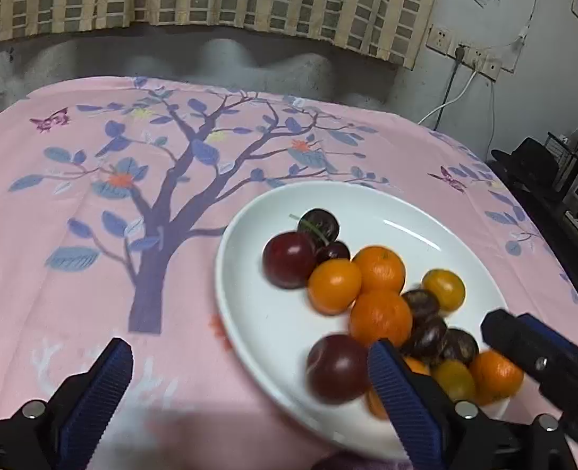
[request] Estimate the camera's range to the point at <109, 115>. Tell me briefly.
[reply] It's roughly 15.0 in from the lens.
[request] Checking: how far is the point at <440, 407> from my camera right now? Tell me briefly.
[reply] 2.9 in from the camera.
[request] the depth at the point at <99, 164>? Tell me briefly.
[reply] It's about 12.0 in away.
